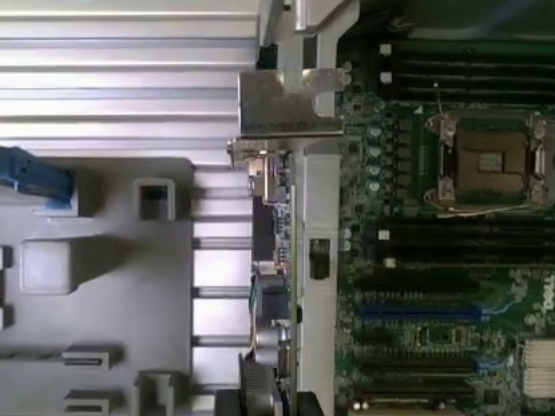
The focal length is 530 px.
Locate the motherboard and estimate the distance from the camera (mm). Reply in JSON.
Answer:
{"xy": [468, 254], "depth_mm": 412}

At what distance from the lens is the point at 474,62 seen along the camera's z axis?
0.421 metres

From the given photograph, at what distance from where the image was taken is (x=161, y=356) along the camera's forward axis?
407mm

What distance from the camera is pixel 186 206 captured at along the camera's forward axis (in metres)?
0.414

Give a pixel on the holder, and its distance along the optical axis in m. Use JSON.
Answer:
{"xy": [135, 294], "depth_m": 0.406}

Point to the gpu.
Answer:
[284,281]

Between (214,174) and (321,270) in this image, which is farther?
(214,174)

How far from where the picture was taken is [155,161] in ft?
1.357

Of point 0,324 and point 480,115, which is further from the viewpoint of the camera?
point 480,115

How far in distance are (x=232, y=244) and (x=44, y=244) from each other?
0.178 metres

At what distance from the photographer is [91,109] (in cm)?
41.6

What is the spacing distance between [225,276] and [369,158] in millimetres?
144

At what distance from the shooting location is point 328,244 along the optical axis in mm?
255

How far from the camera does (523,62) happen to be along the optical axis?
0.424m

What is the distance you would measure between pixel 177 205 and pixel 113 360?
131 millimetres

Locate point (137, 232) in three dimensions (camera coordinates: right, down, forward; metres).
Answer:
(-0.111, 0.019, 0.409)

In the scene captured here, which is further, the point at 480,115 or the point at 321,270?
the point at 480,115

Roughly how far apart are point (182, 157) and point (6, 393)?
23.5 cm

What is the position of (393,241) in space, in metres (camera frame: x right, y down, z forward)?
(0.087, 0.026, 0.405)

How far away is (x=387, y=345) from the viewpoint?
0.407 metres

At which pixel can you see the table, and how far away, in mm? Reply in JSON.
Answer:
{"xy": [42, 52], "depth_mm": 413}
